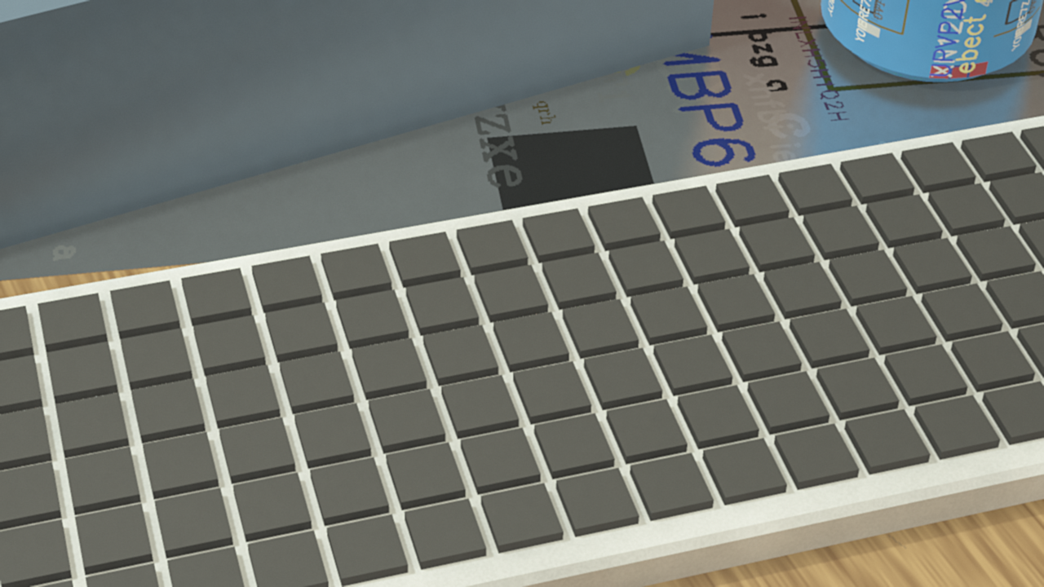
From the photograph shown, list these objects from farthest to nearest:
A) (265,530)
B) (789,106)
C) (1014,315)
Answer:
(789,106) > (1014,315) > (265,530)

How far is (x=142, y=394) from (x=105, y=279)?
0.217 ft

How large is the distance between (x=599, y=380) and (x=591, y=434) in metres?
0.019

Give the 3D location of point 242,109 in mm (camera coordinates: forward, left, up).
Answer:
(596, 80, 53)

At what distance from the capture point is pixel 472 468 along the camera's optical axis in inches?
20.08

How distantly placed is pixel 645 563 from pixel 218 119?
189mm

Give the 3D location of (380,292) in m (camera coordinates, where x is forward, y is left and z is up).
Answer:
(0.555, 0.038, 0.000)

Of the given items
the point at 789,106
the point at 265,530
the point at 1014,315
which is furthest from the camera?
the point at 789,106

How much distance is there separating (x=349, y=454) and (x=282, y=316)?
5.2 cm

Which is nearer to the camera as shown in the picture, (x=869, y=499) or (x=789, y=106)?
(x=869, y=499)

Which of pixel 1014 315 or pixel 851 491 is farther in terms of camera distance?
pixel 1014 315

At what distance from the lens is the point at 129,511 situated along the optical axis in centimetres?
49.8

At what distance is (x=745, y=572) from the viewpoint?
510 millimetres

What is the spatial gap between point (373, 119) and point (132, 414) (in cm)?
13.8

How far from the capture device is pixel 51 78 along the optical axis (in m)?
0.560

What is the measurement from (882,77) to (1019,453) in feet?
0.565

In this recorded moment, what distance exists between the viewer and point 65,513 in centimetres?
50.1

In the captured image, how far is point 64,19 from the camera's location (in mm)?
550

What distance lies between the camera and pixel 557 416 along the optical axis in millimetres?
526

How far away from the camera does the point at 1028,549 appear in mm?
517

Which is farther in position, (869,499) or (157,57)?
(157,57)

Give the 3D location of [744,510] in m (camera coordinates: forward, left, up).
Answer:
(0.506, -0.054, -0.053)

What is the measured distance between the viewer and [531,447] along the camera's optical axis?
519 millimetres
